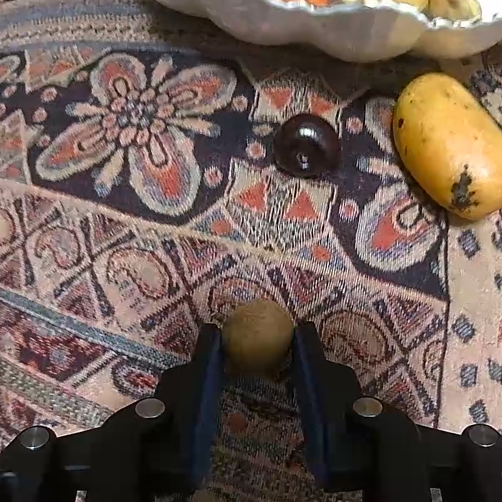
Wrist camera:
From the camera's view, the yellow mango is on which side of the dark round fruit near x=307, y=146: right or left?
[A] left
[B] right
B

Sorting the dark round fruit near x=307, y=146 and the yellow mango by pixel x in ascending order, which comes first, the yellow mango or the dark round fruit near x=307, y=146?
[A] the yellow mango
[B] the dark round fruit
B

If detections are sorted by top-left-origin y in descending order, which comes first, the small round tan-brown fruit near x=257, y=334 or the yellow mango?
[A] the yellow mango
[B] the small round tan-brown fruit
B

After mirroring the image top-to-bottom, which would appear higher, the small round tan-brown fruit near x=257, y=334 or the yellow mango?
[A] the yellow mango
[B] the small round tan-brown fruit
B

